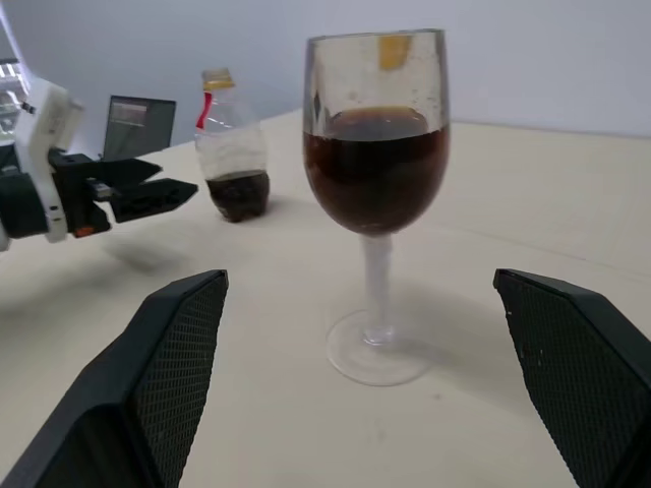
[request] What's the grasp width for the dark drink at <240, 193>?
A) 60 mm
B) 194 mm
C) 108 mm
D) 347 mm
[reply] A
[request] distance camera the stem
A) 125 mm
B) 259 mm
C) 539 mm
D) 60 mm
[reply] B
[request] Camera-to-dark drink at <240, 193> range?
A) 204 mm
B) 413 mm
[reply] B
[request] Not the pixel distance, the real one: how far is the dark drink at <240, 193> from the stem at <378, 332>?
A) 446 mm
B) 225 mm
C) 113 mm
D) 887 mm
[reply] B
